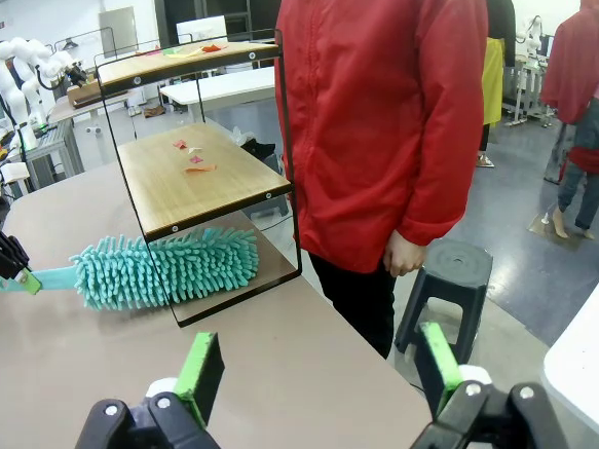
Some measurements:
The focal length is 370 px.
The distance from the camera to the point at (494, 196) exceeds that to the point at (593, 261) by 672 mm.
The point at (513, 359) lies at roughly 1214 mm from the camera.
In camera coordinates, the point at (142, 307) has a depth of 534 mm.
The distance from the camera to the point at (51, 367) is 431 mm.
